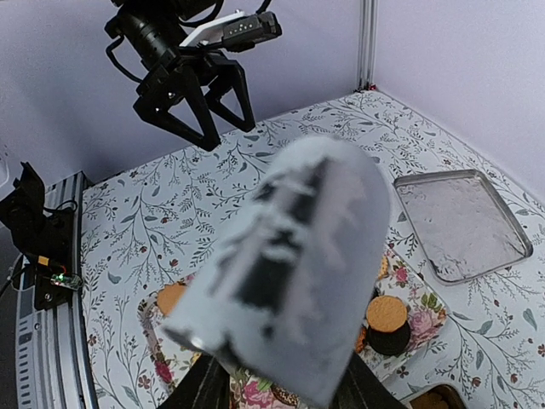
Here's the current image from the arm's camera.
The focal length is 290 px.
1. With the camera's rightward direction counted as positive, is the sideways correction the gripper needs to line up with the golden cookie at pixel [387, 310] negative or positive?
positive
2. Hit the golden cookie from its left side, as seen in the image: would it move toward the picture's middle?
no
